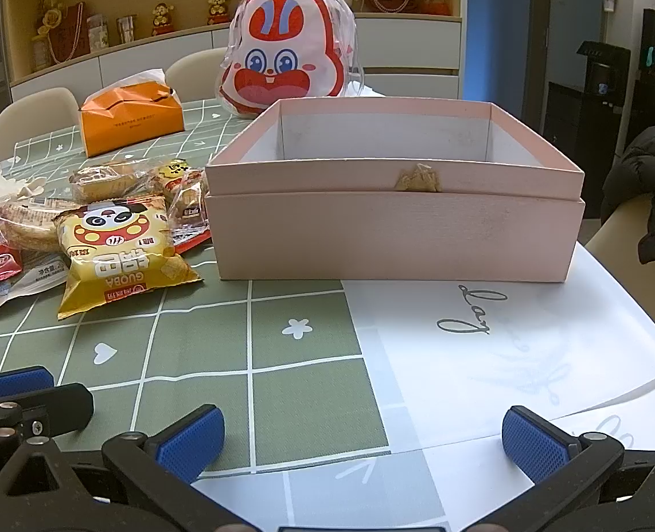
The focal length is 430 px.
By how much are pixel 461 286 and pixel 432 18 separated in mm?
1360

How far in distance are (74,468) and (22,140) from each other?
4.940ft

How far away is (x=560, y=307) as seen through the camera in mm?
199

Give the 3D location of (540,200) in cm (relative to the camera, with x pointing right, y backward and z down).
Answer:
(10.6, -19.4, -3.5)

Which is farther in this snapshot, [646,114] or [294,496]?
[646,114]

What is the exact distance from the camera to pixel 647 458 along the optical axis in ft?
0.22

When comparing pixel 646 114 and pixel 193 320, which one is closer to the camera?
pixel 193 320

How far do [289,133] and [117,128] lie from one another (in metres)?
0.31

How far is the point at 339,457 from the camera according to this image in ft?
0.45

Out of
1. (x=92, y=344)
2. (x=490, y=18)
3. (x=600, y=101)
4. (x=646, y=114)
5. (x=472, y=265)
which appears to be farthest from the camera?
(x=490, y=18)

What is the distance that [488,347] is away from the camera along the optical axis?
7.02 inches

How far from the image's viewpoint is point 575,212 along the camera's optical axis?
0.19 metres

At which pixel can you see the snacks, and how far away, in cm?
(119, 257), 21.6 cm

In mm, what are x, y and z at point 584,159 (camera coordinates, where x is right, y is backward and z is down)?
(1314, -1886, -588)

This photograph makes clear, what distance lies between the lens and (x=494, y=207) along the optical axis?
199 mm

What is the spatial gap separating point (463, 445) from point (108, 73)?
1543mm

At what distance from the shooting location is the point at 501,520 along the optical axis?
0.176 ft

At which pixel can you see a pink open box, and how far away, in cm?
[397,208], 20.5 cm

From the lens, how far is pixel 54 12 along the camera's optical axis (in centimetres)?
122.2
